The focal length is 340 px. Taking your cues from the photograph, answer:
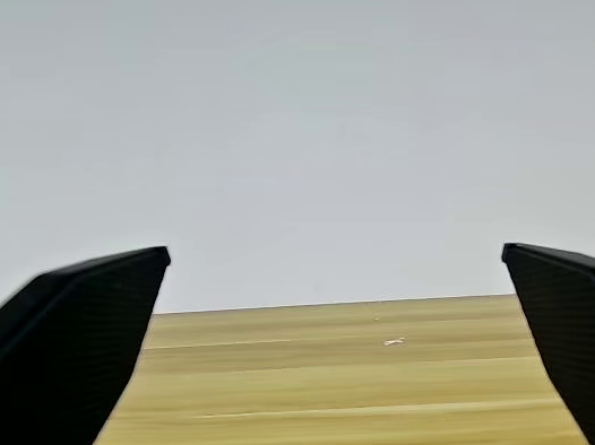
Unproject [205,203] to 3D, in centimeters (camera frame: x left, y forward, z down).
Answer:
(18.1, 68.2, -3.6)

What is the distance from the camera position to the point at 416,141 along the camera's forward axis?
65.6 cm

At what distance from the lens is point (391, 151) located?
66.0cm

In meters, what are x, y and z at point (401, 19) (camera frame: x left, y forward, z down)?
(-0.184, 0.623, -0.360)

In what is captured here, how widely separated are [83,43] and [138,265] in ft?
2.445

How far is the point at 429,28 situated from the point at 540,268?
2.213ft

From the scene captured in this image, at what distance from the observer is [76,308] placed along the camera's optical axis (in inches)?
2.42

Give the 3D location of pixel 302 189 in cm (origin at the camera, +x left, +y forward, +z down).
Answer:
(-1.1, 67.4, -6.5)

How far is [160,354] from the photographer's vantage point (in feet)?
1.912

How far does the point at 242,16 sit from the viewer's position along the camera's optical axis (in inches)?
24.83

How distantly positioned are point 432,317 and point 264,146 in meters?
0.470

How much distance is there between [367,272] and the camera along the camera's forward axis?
67.5 cm

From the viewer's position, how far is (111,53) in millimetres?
648

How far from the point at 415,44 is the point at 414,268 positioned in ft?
1.357

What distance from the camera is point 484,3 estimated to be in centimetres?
61.5

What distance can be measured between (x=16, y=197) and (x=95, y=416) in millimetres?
799

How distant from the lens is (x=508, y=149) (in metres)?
0.646

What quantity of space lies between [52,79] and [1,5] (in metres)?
0.160
